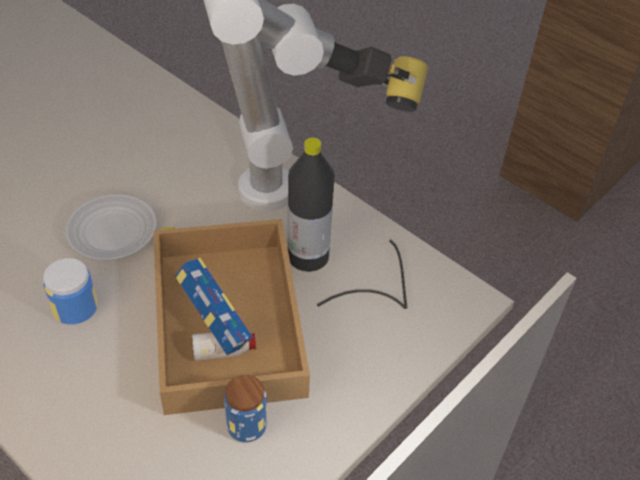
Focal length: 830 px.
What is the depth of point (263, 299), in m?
1.658
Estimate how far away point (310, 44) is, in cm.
156.4
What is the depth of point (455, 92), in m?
3.540
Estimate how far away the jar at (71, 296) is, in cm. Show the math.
Real size: about 12.6 cm
Endpoints: (60, 259), (80, 322)
Size in the image = sqrt((80 - 60)^2 + (322 - 259)^2) = 66 px
Distance = focal length * real size / size in the image = 830 * 12.6 / 66 = 158.5 cm
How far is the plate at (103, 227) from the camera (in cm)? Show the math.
Real size: about 18.6 cm
Endpoints: (65, 233), (155, 220)
Size in the image = sqrt((155 - 65)^2 + (233 - 220)^2) = 91 px
Distance = focal length * real size / size in the image = 830 * 18.6 / 91 = 169.6 cm
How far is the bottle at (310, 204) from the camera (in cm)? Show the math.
Real size: about 8.4 cm
Endpoints: (288, 204), (332, 205)
Size in the image = sqrt((332 - 288)^2 + (205 - 204)^2) = 44 px
Distance = focal length * real size / size in the image = 830 * 8.4 / 44 = 158.5 cm
